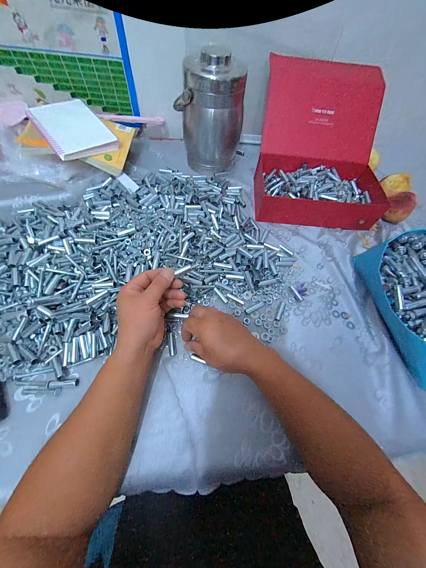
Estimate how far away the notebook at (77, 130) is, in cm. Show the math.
Endpoints: (26, 109), (117, 147)
Physical size ≈ 25.7 cm
Apparent size = sqrt((117 - 26)^2 + (147 - 109)^2) = 99 px
Focal length ≈ 200 px
Distance = focal length * physical size / apparent size = 200 * 25.7 / 99 = 51.9 cm
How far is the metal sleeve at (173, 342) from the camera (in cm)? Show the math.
Endpoints: (171, 331), (173, 356)
Physical size ≈ 4.4 cm
Apparent size = sqrt((173 - 171)^2 + (356 - 331)^2) = 25 px
Distance = focal length * physical size / apparent size = 200 * 4.4 / 25 = 35.2 cm
